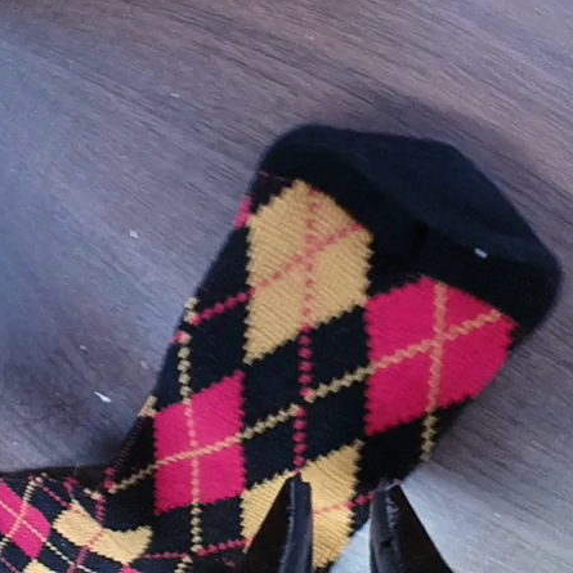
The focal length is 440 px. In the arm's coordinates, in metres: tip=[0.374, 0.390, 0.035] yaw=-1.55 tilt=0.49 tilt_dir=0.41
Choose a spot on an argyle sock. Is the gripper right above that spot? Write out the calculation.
Argyle sock: at (376, 280)
Going straight down, the gripper lands at: (340, 494)
Offset right in the picture ≈ 0.008 m
Offset up in the picture ≈ 0.051 m
Picture right, in the arm's axes = (cos(yaw), sin(yaw)) = (cos(-1.55), sin(-1.55)) = (0.021, -1.000)
Picture up, in the arm's axes = (-sin(yaw), cos(yaw)) = (1.000, 0.021)
Move = offset right * picture right + offset up * picture up = 0.008 * (0.021, -1.000) + 0.051 * (1.000, 0.021) = (0.051, -0.007) m
New position = tip + move = (0.374, 0.390) + (0.051, -0.007) = (0.425, 0.383) m
Distance to move = sqrt(0.051^2 + (-0.007)^2) = 0.051 m
Lined up (within 0.02 m)? 0.051 >= 0.02, so no
